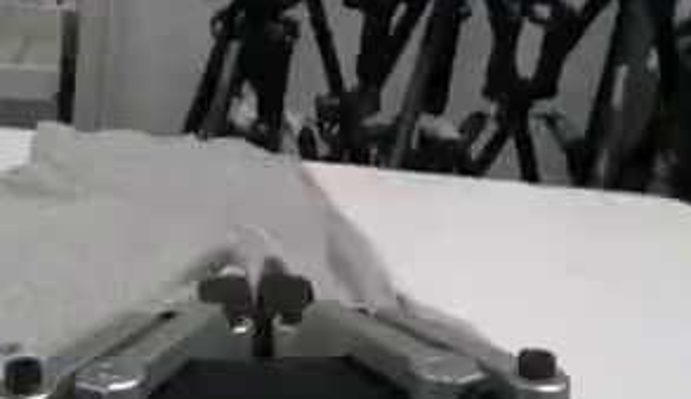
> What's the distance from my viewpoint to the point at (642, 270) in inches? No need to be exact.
19in
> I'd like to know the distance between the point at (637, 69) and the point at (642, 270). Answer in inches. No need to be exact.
29in
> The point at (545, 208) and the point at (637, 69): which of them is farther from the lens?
The point at (637, 69)
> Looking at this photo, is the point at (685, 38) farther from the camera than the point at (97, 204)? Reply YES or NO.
YES
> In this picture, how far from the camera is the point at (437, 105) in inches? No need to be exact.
46in
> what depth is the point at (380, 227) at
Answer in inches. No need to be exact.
18in
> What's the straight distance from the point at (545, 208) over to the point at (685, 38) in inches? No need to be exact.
29in
